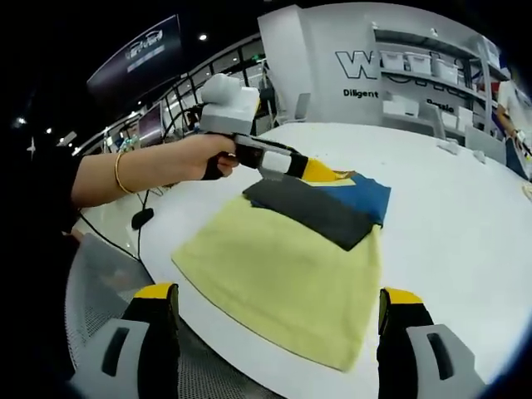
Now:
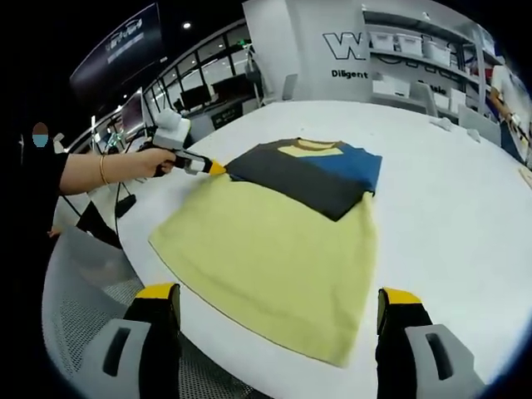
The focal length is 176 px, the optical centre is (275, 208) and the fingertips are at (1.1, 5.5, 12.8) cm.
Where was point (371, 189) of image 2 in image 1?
[380, 222]
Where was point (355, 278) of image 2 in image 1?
[362, 300]
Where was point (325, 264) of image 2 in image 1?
[337, 288]
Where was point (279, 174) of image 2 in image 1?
[296, 202]
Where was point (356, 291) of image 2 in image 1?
[362, 311]
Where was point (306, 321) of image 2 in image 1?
[318, 334]
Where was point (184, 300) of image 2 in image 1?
[204, 311]
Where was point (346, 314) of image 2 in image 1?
[352, 329]
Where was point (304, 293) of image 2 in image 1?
[317, 311]
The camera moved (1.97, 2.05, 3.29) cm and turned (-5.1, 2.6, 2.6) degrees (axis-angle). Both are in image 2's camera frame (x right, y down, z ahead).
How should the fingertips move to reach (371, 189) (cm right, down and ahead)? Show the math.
In image 1: (380, 222)
Lens distortion: too large to triangulate
Depth by eye ≈ 25.4 cm
Right of the camera ≈ 15.7 cm
Down from the camera ≈ -3.0 cm
From the fingertips = (right, down, depth) - fingertips = (15.7, -3.0, 25.4) - (1.1, 5.5, 12.8) = (14.6, -8.5, 12.6) cm
Would closing now pinch that exact spot? no
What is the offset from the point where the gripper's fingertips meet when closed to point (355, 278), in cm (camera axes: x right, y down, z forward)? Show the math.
In image 1: (362, 300)
Lens distortion: too large to triangulate
Depth by eye ≈ 17.0 cm
Right of the camera ≈ 8.9 cm
Down from the camera ≈ 7.9 cm
From the fingertips = (right, down, depth) - fingertips = (8.9, 7.9, 17.0) - (1.1, 5.5, 12.8) = (7.8, 2.4, 4.2) cm
Would closing now pinch that exact spot? no
